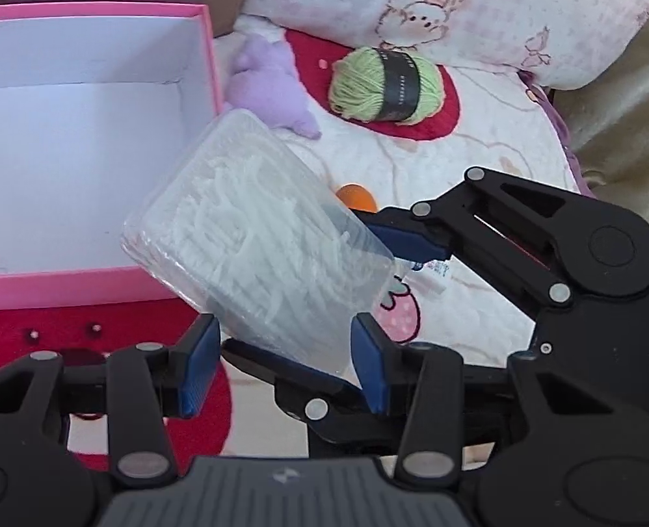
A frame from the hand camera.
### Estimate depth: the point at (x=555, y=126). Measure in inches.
~24.6 inches

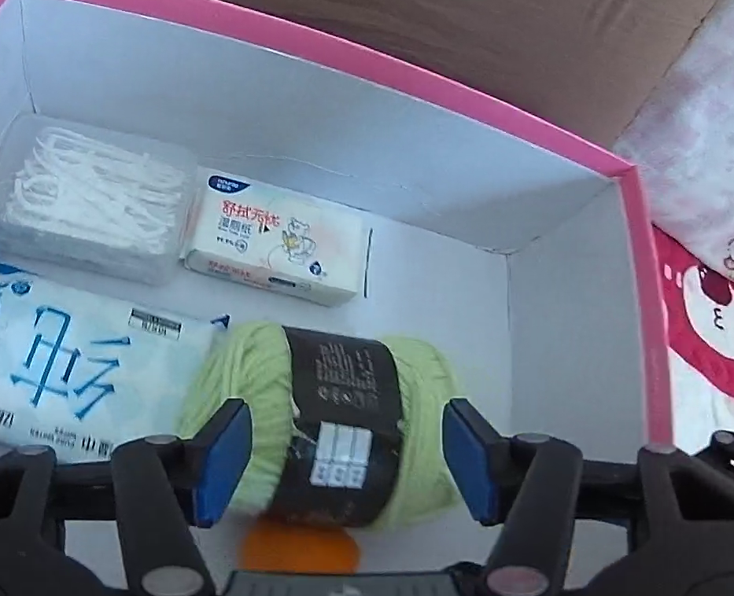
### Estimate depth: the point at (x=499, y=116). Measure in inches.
~9.3 inches

